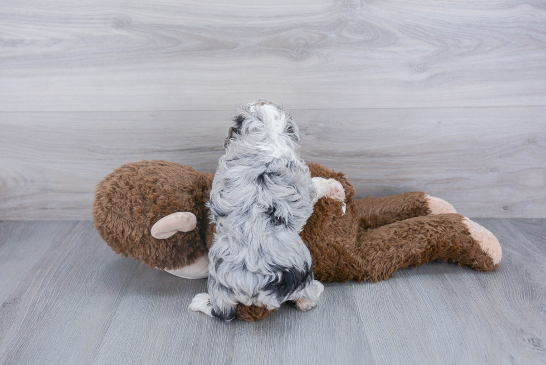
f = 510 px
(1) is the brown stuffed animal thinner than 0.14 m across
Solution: no
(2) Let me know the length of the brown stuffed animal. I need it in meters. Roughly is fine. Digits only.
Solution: 0.64
